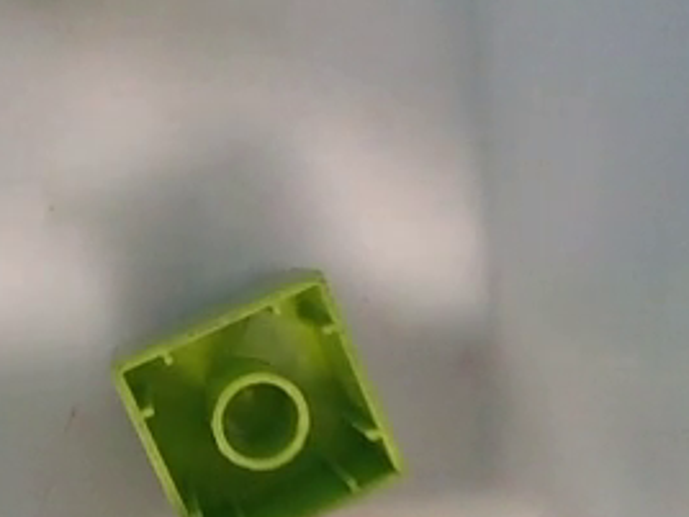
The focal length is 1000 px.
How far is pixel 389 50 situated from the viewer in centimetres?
16.4

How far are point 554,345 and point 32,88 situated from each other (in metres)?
0.09

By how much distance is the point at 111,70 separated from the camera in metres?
0.15

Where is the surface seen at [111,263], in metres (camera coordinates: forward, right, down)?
(0.154, -0.036, 0.001)

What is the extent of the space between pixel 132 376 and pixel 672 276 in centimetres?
7.1

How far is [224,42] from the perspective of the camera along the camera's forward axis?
6.20 inches

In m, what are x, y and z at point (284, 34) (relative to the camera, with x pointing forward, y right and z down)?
(0.160, -0.010, -0.035)

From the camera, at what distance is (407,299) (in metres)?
0.17

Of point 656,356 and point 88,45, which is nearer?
point 656,356

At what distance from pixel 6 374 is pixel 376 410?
57 mm

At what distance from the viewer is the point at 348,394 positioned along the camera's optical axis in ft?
0.48

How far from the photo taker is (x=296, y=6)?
0.16 meters

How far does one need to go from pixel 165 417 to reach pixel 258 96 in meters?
0.05

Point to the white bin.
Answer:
(682,191)

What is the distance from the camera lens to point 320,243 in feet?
0.53

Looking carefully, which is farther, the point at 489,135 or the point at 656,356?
the point at 489,135

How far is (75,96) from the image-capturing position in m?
0.15
